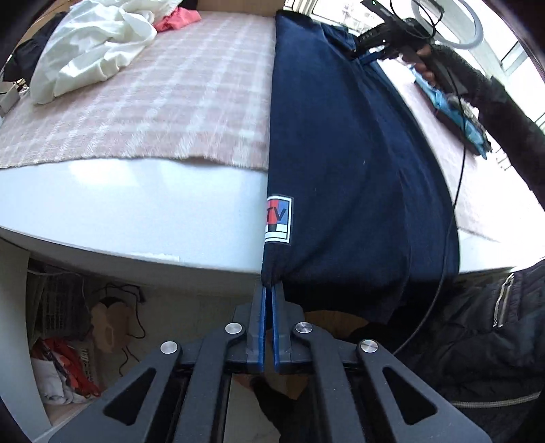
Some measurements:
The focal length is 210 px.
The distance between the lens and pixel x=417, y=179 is seven inches.
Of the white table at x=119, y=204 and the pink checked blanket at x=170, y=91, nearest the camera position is the white table.
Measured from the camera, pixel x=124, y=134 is five inches away.
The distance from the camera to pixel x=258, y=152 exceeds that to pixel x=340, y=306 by one inch.
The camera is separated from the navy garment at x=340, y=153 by six inches.
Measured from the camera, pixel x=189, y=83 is six inches away.
